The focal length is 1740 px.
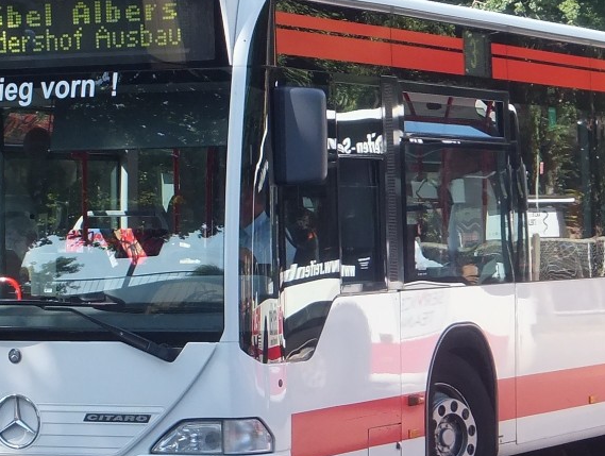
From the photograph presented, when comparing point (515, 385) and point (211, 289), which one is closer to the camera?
point (211, 289)

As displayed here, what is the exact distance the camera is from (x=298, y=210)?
352 inches

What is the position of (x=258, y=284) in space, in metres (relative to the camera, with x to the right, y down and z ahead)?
(-0.22, 0.28, 8.59)

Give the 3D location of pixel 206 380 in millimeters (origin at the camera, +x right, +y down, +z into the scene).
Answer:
(-469, 745, 8531)

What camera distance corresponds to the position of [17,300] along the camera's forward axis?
8952 millimetres

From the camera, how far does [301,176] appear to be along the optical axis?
28.0 feet

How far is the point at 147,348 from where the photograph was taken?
858 centimetres

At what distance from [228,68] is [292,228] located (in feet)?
2.88

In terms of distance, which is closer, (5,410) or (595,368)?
(5,410)

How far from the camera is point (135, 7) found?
890 cm

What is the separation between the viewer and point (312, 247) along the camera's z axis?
902 cm

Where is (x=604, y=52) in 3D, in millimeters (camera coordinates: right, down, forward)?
(2147, -1248, 12406)

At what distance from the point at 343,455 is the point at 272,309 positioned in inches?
39.8

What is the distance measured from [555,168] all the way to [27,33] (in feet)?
13.1

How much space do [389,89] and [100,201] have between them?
1.97 m

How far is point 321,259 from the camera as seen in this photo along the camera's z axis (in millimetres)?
9082

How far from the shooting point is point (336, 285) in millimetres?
9177

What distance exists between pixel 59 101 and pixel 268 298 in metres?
1.53

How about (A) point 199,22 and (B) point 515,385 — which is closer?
(A) point 199,22

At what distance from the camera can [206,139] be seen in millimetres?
8640

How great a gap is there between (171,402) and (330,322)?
1.02 metres
